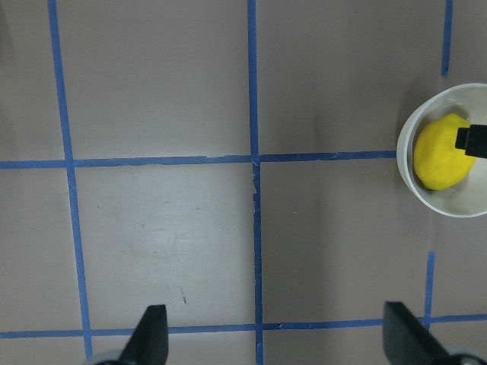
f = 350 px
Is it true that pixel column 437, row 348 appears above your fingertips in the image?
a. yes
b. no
b
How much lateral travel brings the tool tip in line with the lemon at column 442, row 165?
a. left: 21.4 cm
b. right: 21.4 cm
b
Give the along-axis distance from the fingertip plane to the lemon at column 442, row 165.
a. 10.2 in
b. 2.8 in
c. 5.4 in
a
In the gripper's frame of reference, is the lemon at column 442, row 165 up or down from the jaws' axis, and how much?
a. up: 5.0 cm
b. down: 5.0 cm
a
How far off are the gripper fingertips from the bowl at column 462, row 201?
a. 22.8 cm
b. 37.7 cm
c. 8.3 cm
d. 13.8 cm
b
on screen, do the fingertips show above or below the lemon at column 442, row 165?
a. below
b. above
a
